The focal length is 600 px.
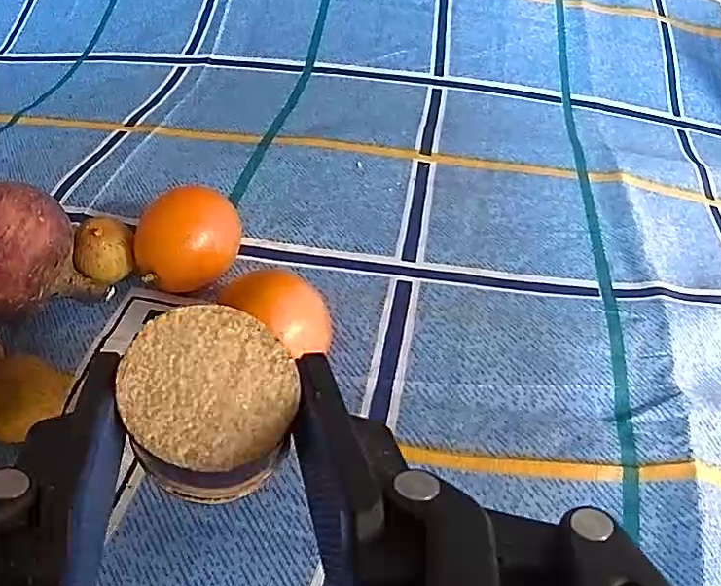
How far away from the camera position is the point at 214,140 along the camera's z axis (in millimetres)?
282

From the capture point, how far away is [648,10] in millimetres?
339

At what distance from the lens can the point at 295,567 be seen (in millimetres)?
141

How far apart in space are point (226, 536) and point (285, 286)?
73mm

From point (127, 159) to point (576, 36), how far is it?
28.1cm

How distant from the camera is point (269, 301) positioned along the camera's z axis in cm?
16.9

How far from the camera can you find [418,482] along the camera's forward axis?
0.086m

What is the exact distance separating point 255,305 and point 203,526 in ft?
0.208

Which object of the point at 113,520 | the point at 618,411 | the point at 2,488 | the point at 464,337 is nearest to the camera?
the point at 2,488

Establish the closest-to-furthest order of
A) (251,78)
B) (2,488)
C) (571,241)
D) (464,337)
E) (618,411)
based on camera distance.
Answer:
(2,488)
(618,411)
(464,337)
(571,241)
(251,78)

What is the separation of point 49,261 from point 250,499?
9.6 centimetres

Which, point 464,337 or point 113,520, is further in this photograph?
point 464,337

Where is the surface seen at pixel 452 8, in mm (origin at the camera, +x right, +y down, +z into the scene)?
(67, -175, 347)

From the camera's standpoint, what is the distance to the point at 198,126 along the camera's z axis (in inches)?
11.50

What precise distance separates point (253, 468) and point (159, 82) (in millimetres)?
293

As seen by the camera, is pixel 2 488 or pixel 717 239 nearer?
pixel 2 488

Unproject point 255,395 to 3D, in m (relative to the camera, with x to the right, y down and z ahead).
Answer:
(-0.018, 0.018, 0.105)

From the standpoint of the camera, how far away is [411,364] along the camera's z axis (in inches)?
7.52

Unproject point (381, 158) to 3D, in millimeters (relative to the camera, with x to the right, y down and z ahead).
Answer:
(11, -62, 277)

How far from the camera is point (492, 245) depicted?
23.5cm

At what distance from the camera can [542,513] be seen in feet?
0.505

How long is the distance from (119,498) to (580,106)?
307 mm

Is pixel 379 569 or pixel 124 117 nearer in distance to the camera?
pixel 379 569
